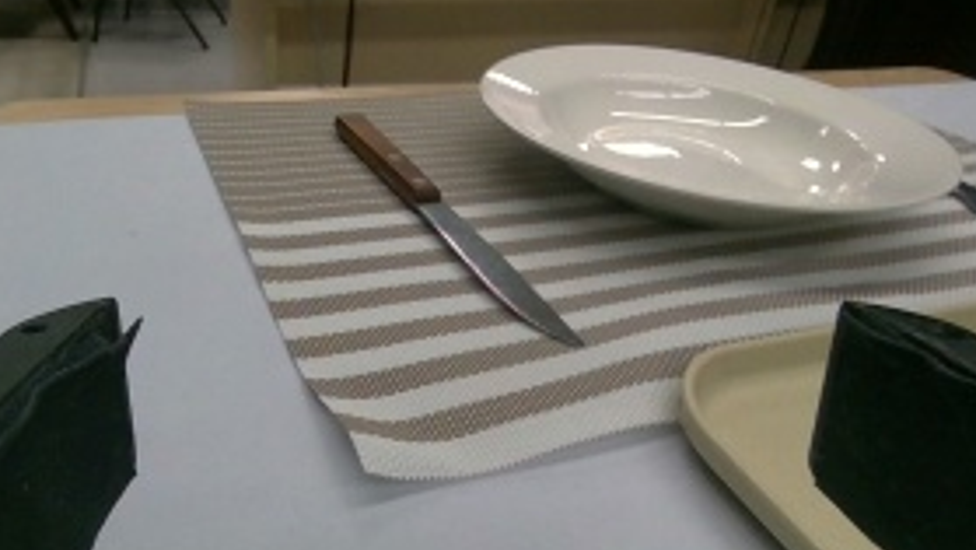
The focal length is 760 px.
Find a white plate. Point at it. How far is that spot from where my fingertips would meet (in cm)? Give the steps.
Where the fingertips would meet: at (460, 366), depth ≈ 11.2 cm
White plate: at (718, 138), depth ≈ 40.3 cm
Forward = object depth - fingertip depth = 40.3 - 11.2 = 29.1 cm
Right of the fingertips ≈ 16.6 cm
Down from the fingertips ≈ -10.4 cm
Total distance = √(forward² + right² + down²) = √(29.1² + 16.6² + (-10.4)²) = 35.1 cm
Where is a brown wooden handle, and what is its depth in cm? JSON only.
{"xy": [358, 131], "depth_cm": 37.1}
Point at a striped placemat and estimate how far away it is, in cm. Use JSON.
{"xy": [460, 397], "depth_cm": 21.9}
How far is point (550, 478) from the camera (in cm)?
19.9
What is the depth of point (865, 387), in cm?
8.7
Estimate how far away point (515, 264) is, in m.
0.288
